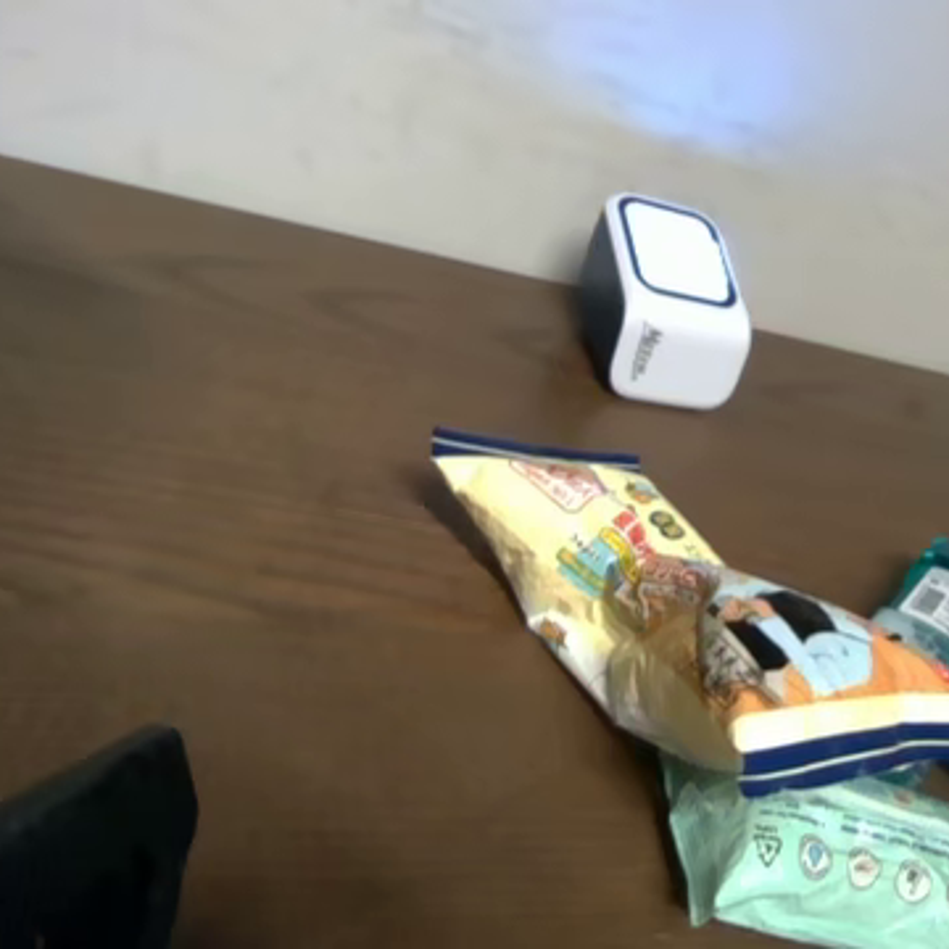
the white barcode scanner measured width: 10 cm
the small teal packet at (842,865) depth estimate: 26 cm
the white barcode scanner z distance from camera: 49 cm
